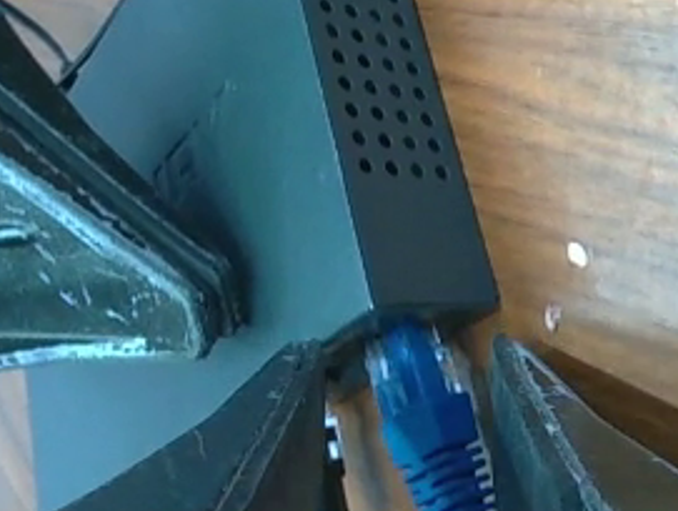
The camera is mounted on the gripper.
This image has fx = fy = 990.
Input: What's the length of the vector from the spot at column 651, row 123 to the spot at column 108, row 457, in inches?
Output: 5.6 in.
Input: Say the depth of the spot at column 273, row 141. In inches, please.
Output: 6.5 in.
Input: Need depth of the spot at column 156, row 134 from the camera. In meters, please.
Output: 0.207 m.
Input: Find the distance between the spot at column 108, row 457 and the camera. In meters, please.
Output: 0.221 m.
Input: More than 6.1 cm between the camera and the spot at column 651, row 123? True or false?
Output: True.
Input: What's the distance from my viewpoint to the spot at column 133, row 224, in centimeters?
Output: 16.9 cm.
